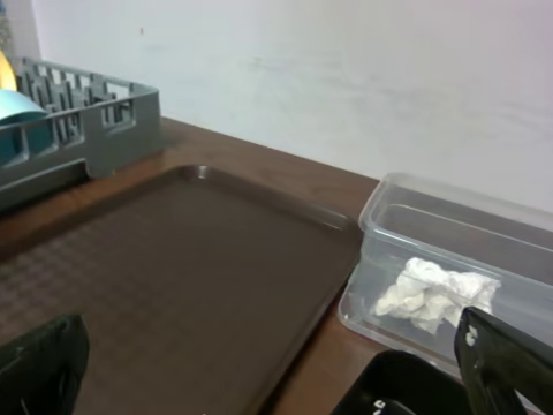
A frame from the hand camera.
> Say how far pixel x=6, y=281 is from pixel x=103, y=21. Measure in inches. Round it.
26
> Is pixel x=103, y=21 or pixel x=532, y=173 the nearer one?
pixel x=532, y=173
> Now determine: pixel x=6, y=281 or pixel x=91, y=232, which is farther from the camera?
pixel x=91, y=232
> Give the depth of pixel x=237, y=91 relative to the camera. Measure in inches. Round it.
27
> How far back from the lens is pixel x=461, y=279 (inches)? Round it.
11
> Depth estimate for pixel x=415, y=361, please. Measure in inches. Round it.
10
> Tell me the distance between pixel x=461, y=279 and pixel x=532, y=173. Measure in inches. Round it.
13
